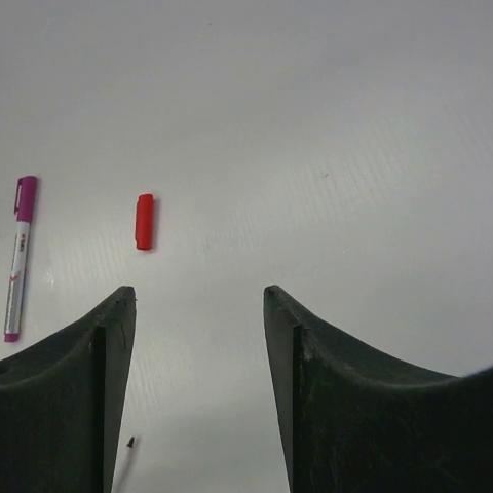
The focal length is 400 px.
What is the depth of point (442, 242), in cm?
24.8
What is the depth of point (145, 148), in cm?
32.5
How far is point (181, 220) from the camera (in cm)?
30.4
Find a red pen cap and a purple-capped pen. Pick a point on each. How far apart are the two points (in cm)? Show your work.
Red pen cap: pixel (146, 200), depth ≈ 30.7 cm
Purple-capped pen: pixel (27, 184), depth ≈ 34.4 cm
Offset across the image ≈ 10.9 cm
Depth offset = 34.4 - 30.7 = 3.7 cm
Straight-line distance = √(offset across the image² + depth offset²) = √(10.9² + 3.7²) = 11.5 cm
